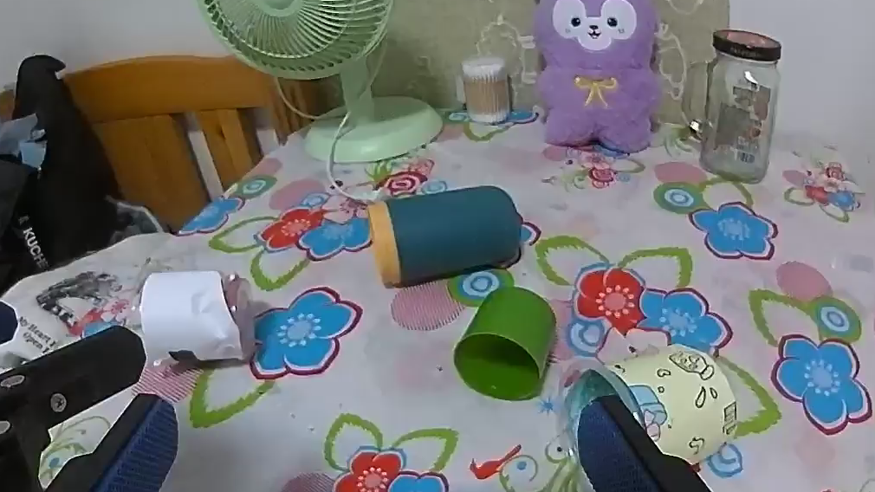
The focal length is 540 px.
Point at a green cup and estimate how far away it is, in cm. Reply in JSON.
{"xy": [502, 363], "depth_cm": 31.8}
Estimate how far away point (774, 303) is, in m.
0.311
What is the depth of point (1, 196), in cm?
85.6
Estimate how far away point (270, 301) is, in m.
0.422
